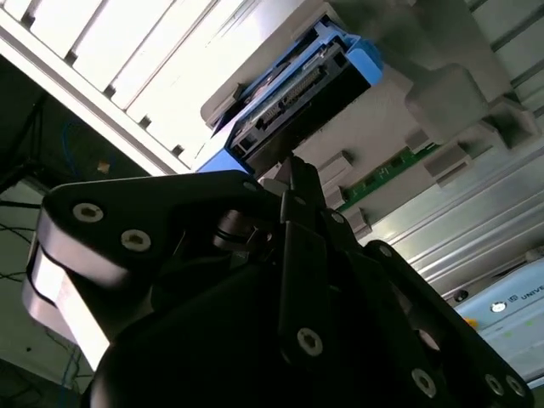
How far is the point at (167,172) from me, looking through this camera (cm)?
35.0

Estimate depth: the point at (163,321). Use cm.
6.4

How far back from the point at (313,286) is the point at (144,144) along the optical axis (cm)?
25.1

How much farther off is the point at (486,316) than the point at (399,133) (cm)?
7.4

How far is the point at (332,87) from me, looking through this camera (cm)?
14.5

Tell me how far it is between the point at (163,321) and the point at (332,87). Use cm.
11.9

I need the actual distance from the point at (399,133) to the point at (167,172), not the on-screen one. Use cm.
23.2

